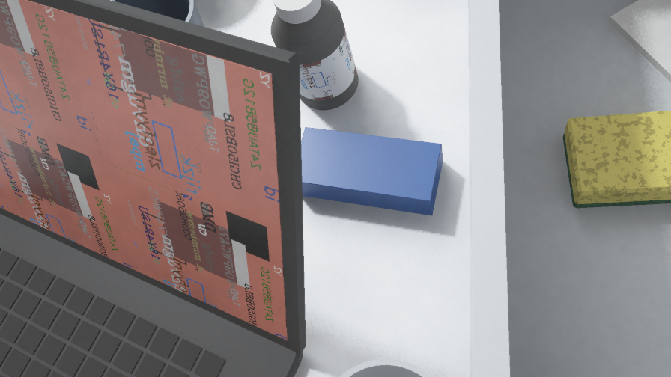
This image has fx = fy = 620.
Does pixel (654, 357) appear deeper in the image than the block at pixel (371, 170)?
no
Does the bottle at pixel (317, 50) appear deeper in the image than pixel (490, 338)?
yes
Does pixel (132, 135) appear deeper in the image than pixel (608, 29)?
no
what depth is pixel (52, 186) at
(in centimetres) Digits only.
42.3
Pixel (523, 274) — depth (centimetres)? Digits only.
40.4
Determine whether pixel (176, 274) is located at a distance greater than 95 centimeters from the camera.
no
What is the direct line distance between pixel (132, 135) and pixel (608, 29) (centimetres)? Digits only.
35.1
